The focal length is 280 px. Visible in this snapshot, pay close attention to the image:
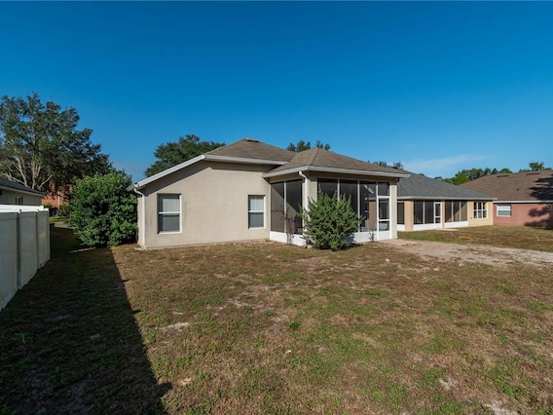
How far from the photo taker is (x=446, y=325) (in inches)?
155

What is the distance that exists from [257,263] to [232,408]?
19.3 ft

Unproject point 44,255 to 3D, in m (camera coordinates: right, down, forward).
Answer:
(-6.78, 1.41, 7.89)

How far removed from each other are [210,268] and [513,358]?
6.23m

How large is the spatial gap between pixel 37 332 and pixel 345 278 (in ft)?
18.3

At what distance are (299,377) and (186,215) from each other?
956cm

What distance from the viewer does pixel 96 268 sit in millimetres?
7415

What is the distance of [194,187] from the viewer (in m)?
11.4

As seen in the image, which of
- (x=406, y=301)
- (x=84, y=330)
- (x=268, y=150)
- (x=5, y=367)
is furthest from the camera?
(x=268, y=150)

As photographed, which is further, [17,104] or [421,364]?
[17,104]

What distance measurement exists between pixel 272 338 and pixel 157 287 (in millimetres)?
3260

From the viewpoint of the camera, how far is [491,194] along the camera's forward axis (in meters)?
27.2

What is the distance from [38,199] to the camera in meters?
21.9

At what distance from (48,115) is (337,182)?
3710cm

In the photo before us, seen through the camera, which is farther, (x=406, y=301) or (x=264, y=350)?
(x=406, y=301)

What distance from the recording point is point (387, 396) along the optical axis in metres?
2.44

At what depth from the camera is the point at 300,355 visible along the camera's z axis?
10.2 ft

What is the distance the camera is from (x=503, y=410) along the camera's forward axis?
90.9 inches

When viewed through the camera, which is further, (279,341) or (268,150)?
(268,150)

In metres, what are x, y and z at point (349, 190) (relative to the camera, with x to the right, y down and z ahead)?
(3.19, -0.75, 12.22)

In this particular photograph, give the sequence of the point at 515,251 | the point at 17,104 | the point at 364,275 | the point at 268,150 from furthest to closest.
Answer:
the point at 17,104, the point at 268,150, the point at 515,251, the point at 364,275

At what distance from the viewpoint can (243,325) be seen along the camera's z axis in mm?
3855

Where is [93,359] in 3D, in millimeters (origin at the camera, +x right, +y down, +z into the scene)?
(-1949, 1627, 2899)
